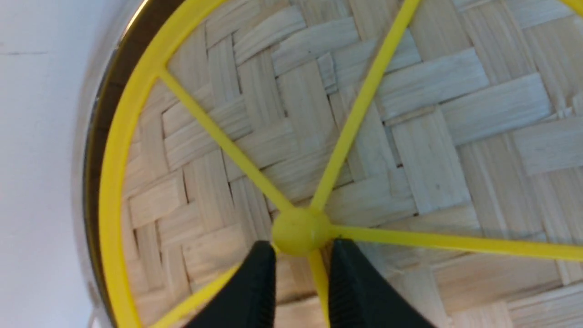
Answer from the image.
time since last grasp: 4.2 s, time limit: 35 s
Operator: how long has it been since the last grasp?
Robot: 4.2 s
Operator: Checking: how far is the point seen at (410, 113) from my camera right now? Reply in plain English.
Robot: Roughly 13 cm from the viewpoint.
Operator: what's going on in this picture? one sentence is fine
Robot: it's a close-up of a woven, bamboo-looking surface with a yellow spoked frame over it, and dark gripper fingers at the bottom.
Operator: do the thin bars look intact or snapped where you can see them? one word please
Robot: intact
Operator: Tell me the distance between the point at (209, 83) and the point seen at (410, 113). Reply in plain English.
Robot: roughly 8 cm
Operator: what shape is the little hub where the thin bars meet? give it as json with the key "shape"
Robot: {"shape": "round"}
